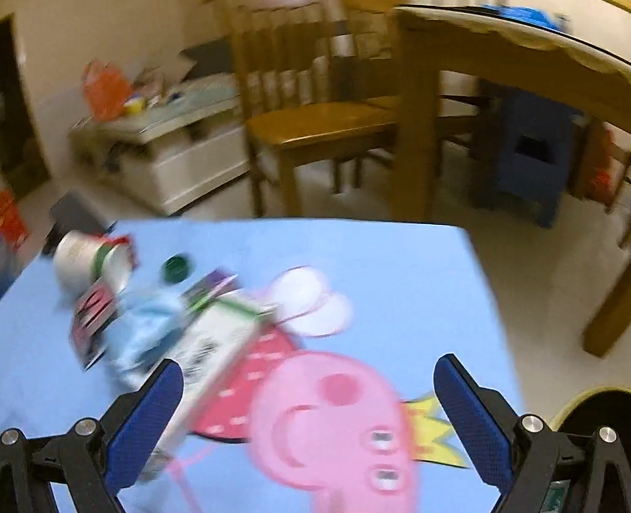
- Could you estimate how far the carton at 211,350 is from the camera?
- about 197 millimeters
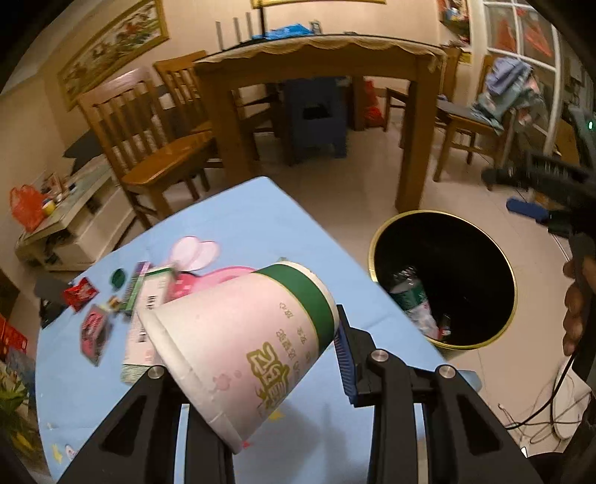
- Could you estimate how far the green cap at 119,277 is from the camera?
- about 273 millimeters
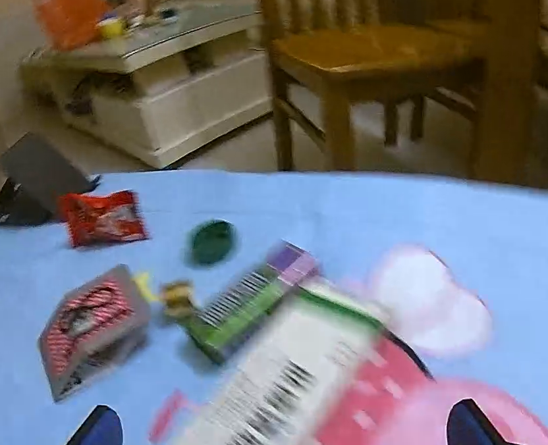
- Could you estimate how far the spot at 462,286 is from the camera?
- about 226 millimeters
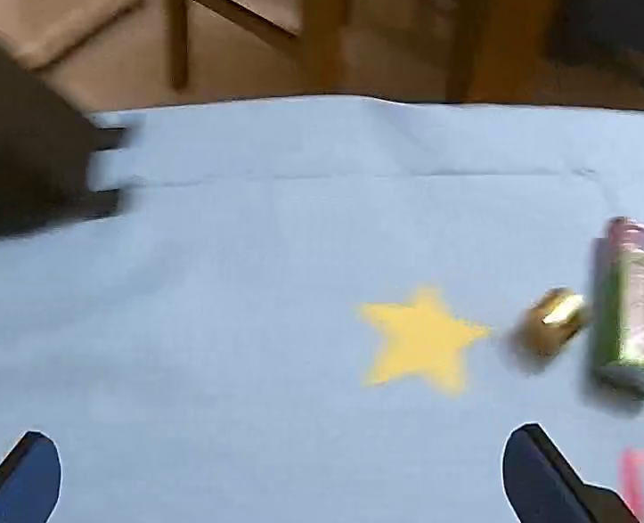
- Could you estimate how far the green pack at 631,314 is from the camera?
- about 195 millimeters
